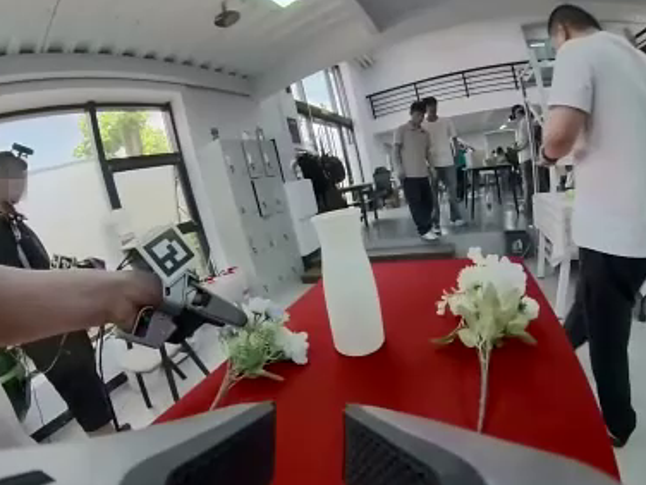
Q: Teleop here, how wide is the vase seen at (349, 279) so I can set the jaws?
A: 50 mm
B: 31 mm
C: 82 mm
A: C
